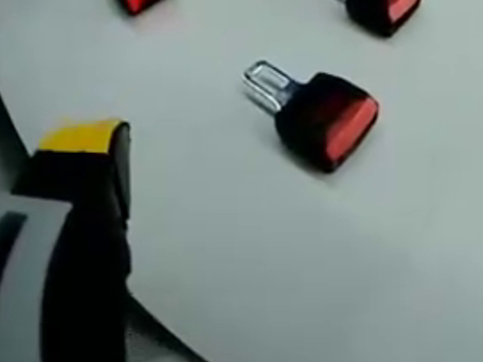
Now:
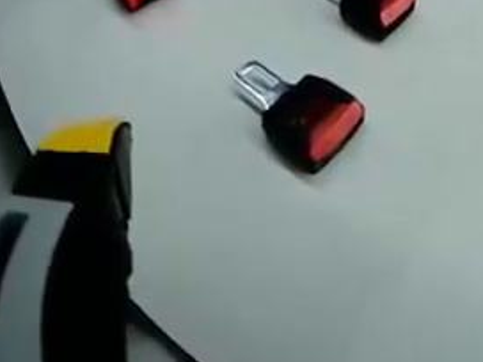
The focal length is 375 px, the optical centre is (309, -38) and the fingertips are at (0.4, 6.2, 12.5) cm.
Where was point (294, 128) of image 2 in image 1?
[309, 127]
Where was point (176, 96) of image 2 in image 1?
[183, 99]
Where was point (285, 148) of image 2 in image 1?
[299, 148]
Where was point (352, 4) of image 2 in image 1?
[358, 1]
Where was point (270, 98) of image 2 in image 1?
[282, 98]
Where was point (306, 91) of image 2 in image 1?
[319, 89]
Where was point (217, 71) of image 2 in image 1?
[225, 73]
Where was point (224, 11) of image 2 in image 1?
[228, 12]
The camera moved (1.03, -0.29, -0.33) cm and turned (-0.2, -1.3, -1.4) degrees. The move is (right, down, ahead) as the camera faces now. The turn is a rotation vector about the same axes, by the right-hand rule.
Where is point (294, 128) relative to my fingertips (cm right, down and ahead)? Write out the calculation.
Same point in image 1: (309, 127)
Lens distortion: too large to triangulate
Depth by eye ≈ 19.9 cm
Right of the camera ≈ -0.9 cm
Down from the camera ≈ 9.5 cm
From the fingertips = (right, down, depth) − fingertips = (-0.9, 9.5, 19.9) − (0.4, 6.2, 12.5) = (-1.3, 3.3, 7.4) cm
If I closed now, would that point be between the fingertips? no
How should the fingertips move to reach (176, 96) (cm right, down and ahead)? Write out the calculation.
Same point in image 1: (183, 99)
Lens distortion: too large to triangulate
Depth by eye ≈ 24.2 cm
Right of the camera ≈ -9.4 cm
Down from the camera ≈ 9.5 cm
From the fingertips = (right, down, depth) − fingertips = (-9.4, 9.5, 24.2) − (0.4, 6.2, 12.5) = (-9.8, 3.3, 11.7) cm
If I closed now, would that point be between the fingertips? no
